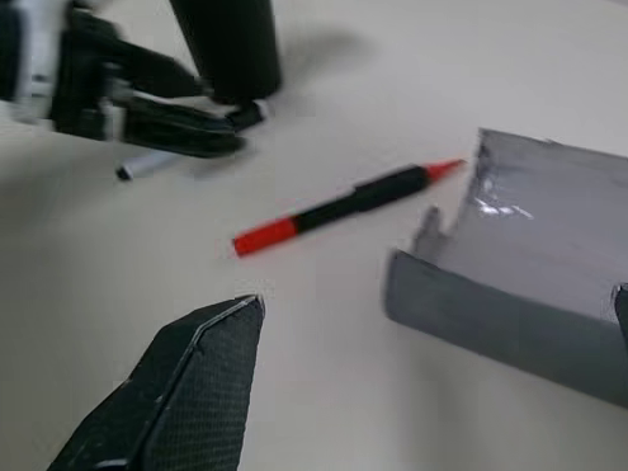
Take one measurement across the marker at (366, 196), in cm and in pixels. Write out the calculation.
Physical size ≈ 13.9 cm
Edge pixels: (233, 246), (463, 161)
Size in pixels = √((463 − 233)² + (246 − 161)²) = 245 px
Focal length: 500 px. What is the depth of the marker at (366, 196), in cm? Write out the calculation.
Distance from the camera = focal length × physical size / size in pixels = 500 × 13.9 / 245 = 28.4 cm
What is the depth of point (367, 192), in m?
0.272
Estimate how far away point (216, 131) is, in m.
0.293
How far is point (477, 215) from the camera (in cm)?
26.1
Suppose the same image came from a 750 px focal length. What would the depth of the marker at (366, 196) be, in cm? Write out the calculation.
Distance from the camera = focal length × physical size / size in pixels = 750 × 13.9 / 245 = 42.6 cm
